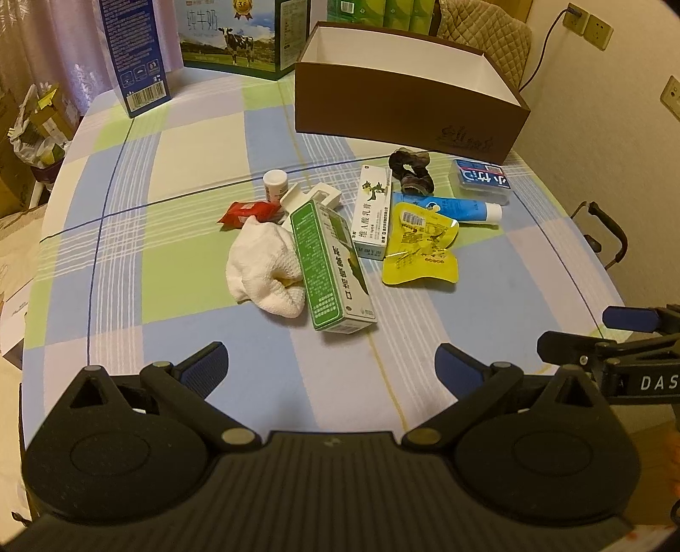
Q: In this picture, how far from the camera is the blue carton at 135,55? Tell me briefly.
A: Looks like 398 millimetres.
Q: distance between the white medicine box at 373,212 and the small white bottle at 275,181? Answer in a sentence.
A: It's about 123 millimetres.
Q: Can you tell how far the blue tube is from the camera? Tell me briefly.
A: Estimated at 407 millimetres.
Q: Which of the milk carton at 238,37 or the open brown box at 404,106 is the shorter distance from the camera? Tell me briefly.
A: Should be the open brown box.
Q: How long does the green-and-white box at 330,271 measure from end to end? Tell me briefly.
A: Looks like 139 millimetres.
